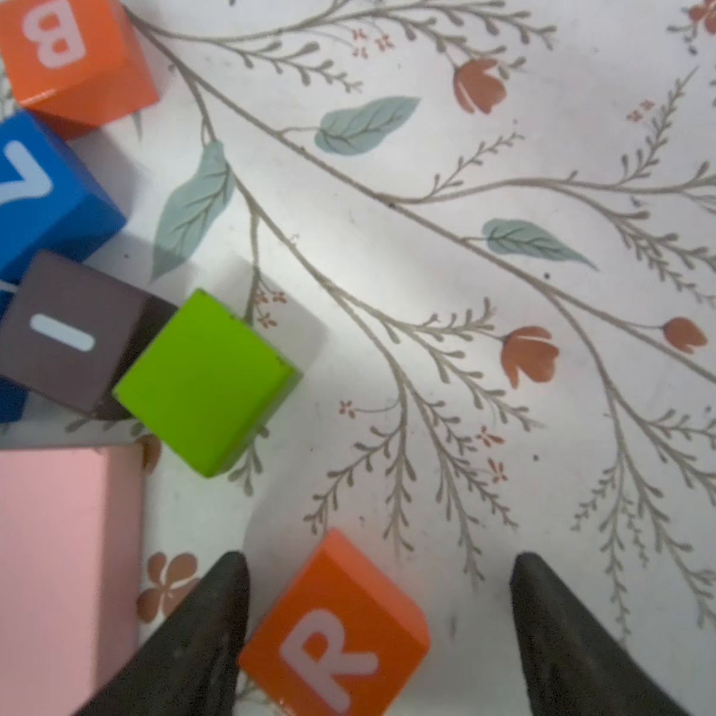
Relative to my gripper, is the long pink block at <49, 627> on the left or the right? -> The long pink block at <49, 627>? left.
